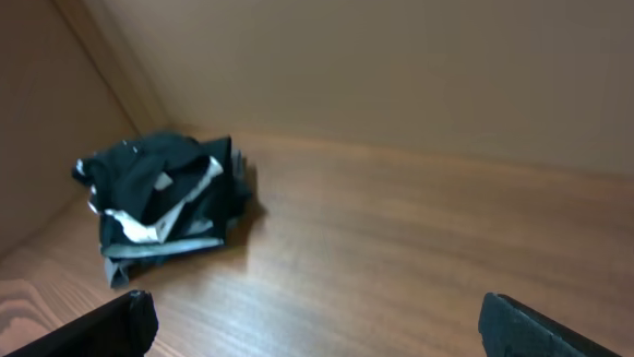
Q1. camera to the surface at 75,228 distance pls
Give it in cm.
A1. around 79.7 centimeters

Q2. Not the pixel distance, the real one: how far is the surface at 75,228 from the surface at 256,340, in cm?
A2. around 56.2 centimeters

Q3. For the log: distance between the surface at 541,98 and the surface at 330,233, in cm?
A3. around 38.9 centimeters

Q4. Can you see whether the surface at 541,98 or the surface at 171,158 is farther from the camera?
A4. the surface at 171,158

